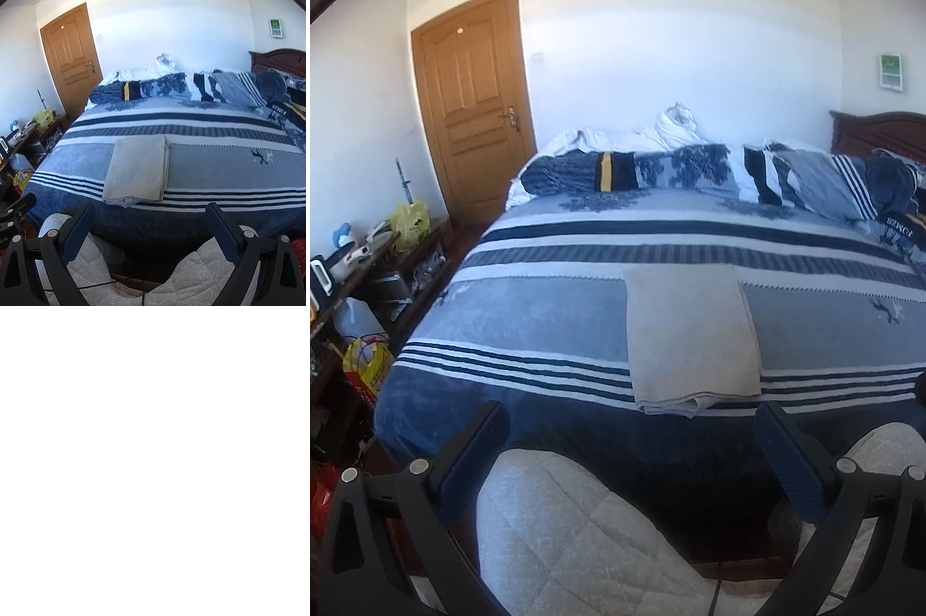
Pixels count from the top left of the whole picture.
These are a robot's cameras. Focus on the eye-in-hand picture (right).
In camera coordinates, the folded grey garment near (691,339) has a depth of 48.0 centimetres.
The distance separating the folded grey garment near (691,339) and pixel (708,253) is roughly 33.3 centimetres.
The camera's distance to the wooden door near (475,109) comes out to 160.1 centimetres.
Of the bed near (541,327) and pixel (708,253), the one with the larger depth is pixel (708,253).
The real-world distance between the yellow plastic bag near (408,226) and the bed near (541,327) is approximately 128.0 centimetres.
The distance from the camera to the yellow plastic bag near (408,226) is 123.6 centimetres.
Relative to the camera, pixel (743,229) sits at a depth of 82.1 centimetres.
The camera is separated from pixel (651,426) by 39.9 centimetres.
